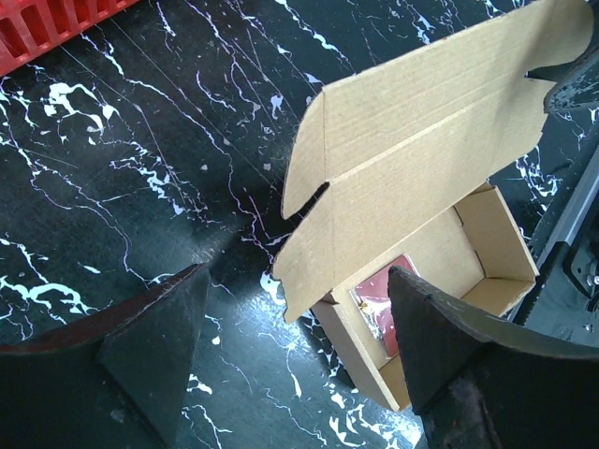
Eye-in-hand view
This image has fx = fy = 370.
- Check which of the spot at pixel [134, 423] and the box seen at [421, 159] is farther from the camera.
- the box seen at [421, 159]
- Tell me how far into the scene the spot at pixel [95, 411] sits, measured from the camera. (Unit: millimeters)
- About 71 mm.
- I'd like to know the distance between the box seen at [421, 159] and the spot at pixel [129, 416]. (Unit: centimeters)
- 19.1 cm
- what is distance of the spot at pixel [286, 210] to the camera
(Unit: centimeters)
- About 14.8 cm from the camera.
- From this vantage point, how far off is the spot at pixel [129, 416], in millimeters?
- It's roughly 84 mm from the lens.
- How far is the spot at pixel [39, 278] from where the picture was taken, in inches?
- Roughly 8.8 in.
